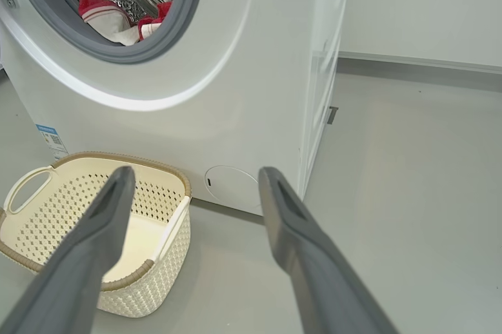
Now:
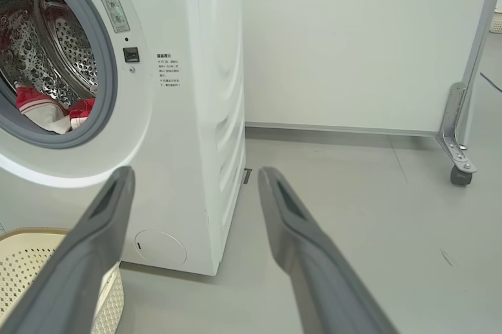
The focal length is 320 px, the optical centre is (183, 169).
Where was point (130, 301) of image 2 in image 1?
[197, 239]
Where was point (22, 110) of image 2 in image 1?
[85, 18]
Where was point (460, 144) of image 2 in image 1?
out of view
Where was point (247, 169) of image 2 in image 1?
[332, 108]
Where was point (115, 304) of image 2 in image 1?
[181, 242]
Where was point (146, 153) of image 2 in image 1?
[230, 72]
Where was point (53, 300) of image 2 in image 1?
on the gripper
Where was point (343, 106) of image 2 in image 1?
[470, 34]
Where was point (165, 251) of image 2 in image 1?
[237, 191]
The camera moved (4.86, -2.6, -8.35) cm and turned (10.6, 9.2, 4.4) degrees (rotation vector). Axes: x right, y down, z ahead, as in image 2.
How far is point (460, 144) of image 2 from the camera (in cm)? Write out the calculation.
In image 1: out of view, so can't triangulate
Depth by eye ≈ 95.0 cm
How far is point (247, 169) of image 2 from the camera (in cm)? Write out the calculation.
In image 1: (332, 108)
Lens distortion: small
Without the rotation = (332, 108) rotated by (-10.6, -9.2, -4.4) degrees = (269, 161)
Disparity in x = 269 - 247 = 22 px
Pixels from centre = 269 - 183 = 86 px
Depth = (focal length · move right - pixels from centre · move ahead) / disparity = (320 · 4.86 - 86 · (-8.35)) / 22 = (1555.2 - (-718.1)) / 22 = 2273.3 / 22 = 103.3 cm
